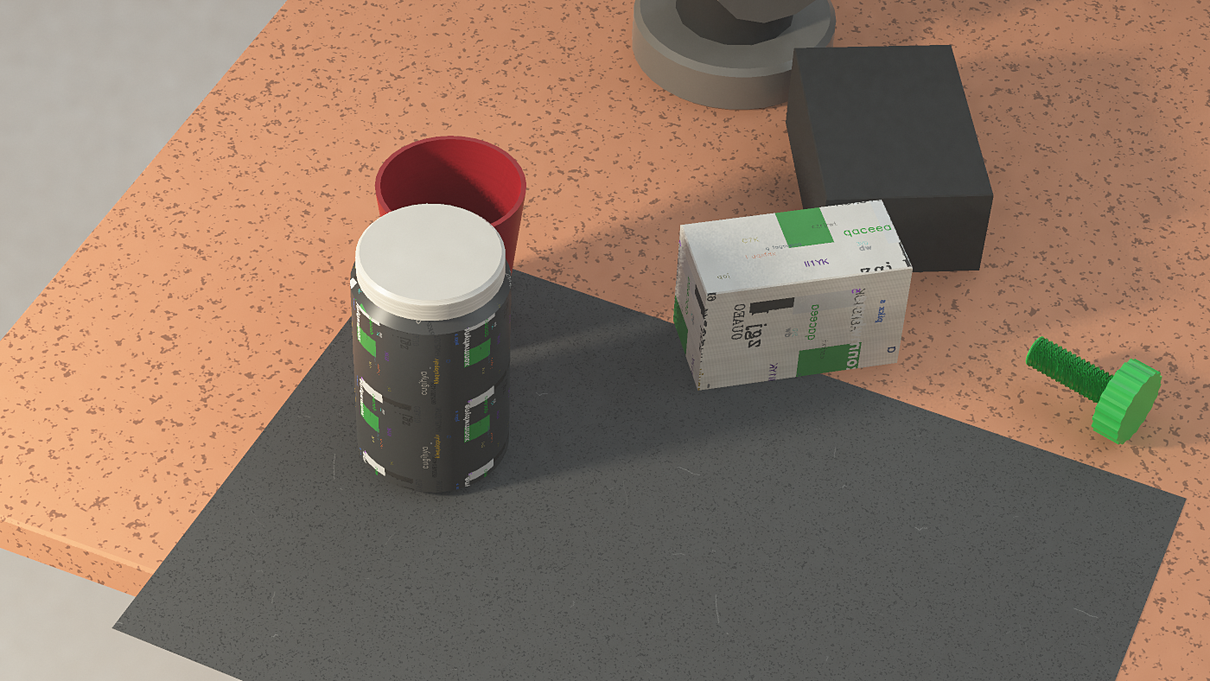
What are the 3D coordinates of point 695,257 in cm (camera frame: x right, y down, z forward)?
(5.2, -4.8, 146.8)

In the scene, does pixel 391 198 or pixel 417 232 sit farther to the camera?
pixel 391 198

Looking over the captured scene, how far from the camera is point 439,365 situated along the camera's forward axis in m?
1.359

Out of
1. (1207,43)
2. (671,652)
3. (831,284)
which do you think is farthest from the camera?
(1207,43)

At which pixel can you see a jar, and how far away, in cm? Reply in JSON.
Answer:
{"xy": [431, 347], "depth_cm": 134.9}

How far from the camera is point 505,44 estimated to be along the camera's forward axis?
1.729 meters

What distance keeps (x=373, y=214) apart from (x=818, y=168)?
11.01 inches

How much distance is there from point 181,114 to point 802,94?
1325 mm

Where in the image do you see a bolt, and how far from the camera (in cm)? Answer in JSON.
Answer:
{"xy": [1110, 392], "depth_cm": 145.8}

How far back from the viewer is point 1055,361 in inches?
58.60

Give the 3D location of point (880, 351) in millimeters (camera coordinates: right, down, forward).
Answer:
(163, 6, 1513)

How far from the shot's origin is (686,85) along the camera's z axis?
5.509ft

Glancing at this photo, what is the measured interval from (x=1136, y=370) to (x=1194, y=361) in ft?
0.296

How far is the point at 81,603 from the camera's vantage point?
230.2 cm

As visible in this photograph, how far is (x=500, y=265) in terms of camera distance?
4.443 ft

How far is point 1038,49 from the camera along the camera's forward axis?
5.729 ft

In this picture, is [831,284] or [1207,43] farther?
[1207,43]

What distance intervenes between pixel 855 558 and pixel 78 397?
1.500 feet

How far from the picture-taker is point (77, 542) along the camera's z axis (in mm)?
1403
